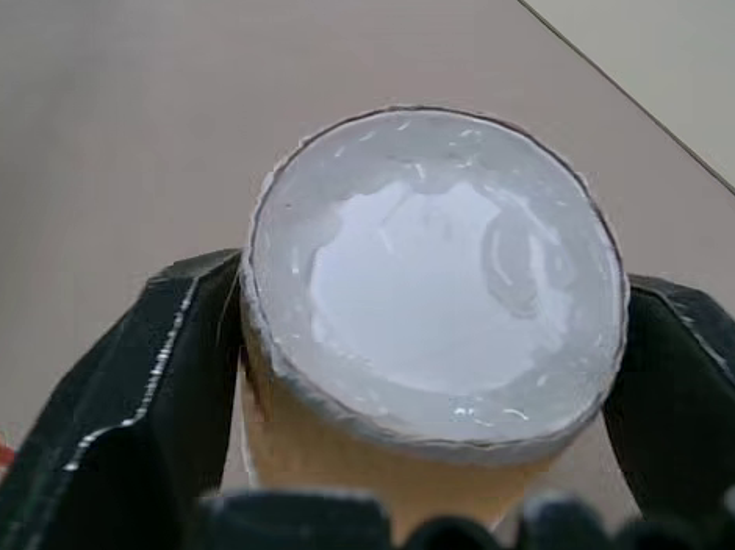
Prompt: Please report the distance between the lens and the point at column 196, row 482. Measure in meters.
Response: 0.069 meters.

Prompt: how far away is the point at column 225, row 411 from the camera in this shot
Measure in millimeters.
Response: 87 millimeters.

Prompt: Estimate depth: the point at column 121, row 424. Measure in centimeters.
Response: 5.9 centimeters.

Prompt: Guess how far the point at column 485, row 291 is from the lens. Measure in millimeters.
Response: 86 millimeters.

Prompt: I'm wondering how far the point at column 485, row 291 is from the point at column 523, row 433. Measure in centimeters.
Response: 2.0 centimeters.

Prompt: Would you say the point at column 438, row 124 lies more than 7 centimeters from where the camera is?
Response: Yes.

